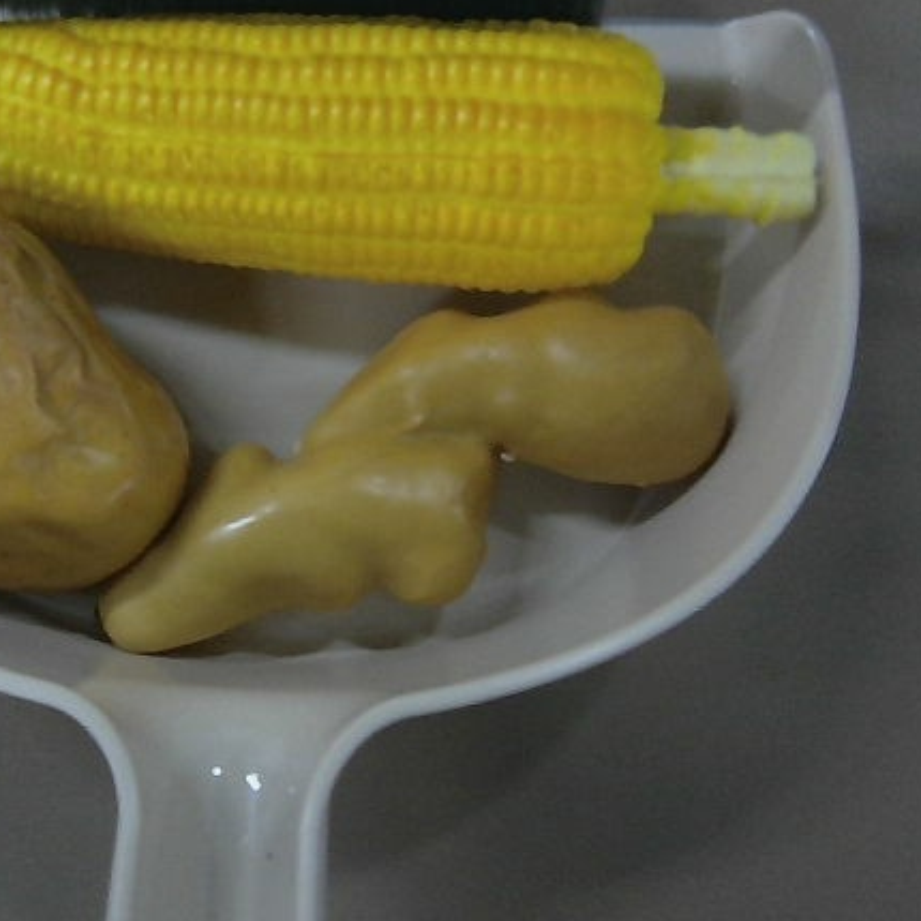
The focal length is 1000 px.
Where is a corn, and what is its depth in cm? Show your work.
Position in the image: (485, 155)
Opposite edges: (301, 273), (305, 20)
Size in pixels = sqrt((305 - 301)^2 + (273 - 20)^2) = 253 px
Real size ≈ 4.8 cm
Distance from the camera = focal length * real size / size in pixels = 1000 * 4.8 / 253 = 19.0 cm
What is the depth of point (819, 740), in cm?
21.1
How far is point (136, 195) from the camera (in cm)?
19.7
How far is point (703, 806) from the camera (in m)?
0.209
